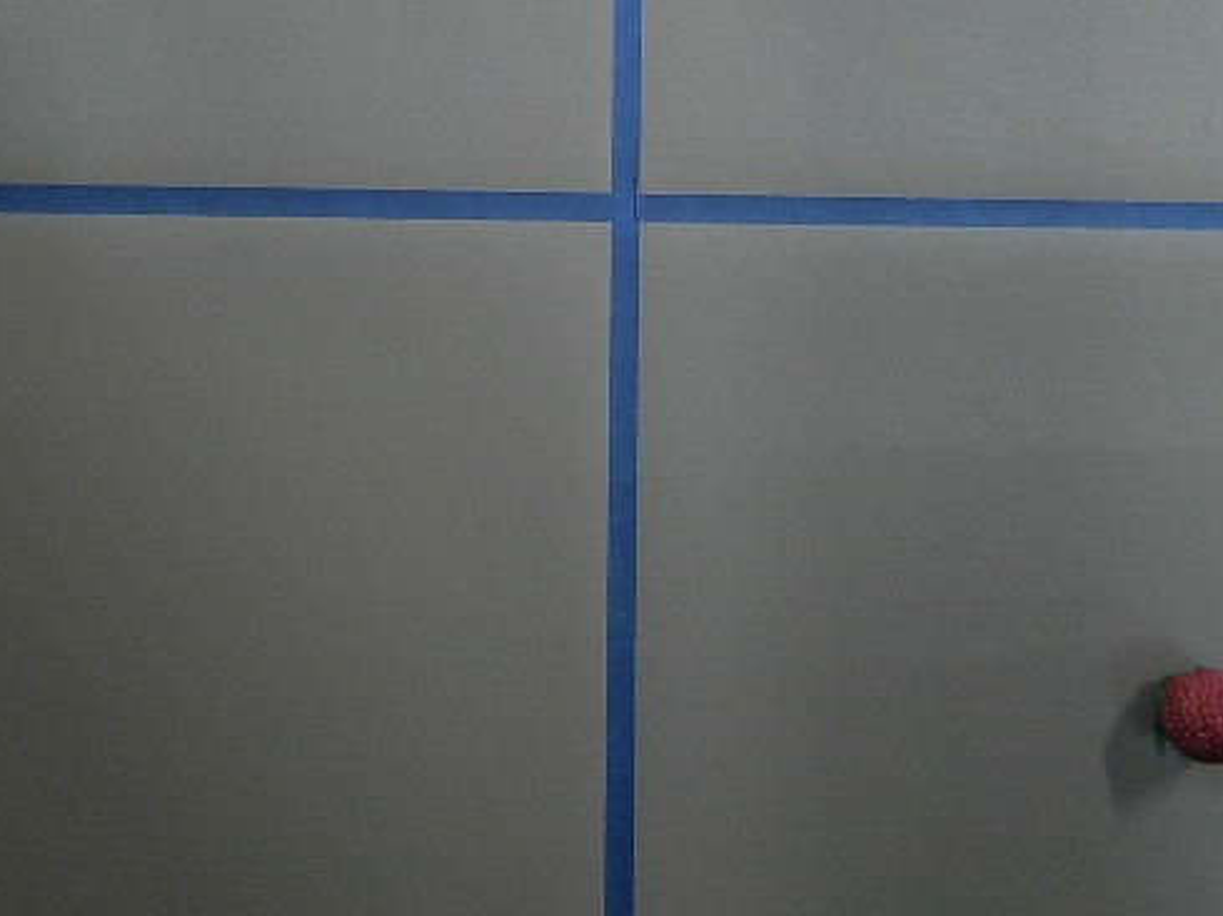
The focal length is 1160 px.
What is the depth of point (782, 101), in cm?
40.3
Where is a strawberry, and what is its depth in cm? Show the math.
Position in the image: (1206, 710)
Edge pixels: (1210, 670), (1210, 762)
Size in pixels = 762 − 670 = 92 px
Actual size ≈ 2.9 cm
Depth = focal length × actual size ÷ size in pixels = 1160 × 2.9 ÷ 92 = 36.6 cm
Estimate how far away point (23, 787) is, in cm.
38.7
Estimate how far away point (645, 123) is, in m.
0.40
